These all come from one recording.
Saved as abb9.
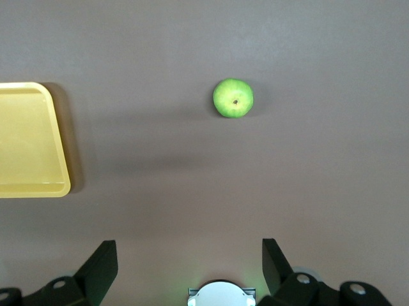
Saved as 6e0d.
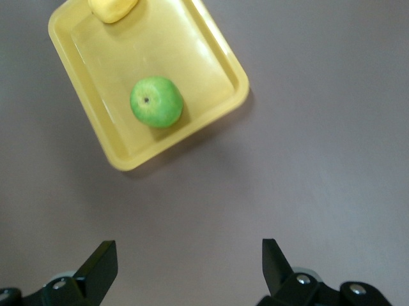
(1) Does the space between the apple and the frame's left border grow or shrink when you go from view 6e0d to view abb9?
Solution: grow
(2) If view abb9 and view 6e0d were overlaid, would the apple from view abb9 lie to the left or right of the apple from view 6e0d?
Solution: right
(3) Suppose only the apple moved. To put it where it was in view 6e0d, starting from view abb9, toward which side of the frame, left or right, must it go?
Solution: left
